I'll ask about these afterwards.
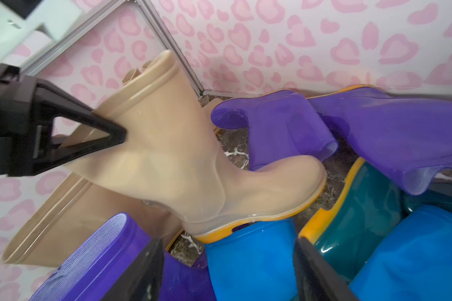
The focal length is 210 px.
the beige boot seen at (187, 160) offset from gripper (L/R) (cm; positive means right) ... -4.8
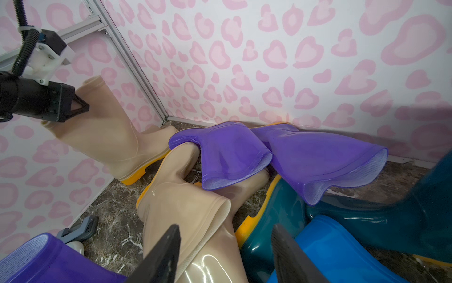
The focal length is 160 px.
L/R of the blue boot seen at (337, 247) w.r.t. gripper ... right
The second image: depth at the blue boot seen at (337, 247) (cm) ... 24.3
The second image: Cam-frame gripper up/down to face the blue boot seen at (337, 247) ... down
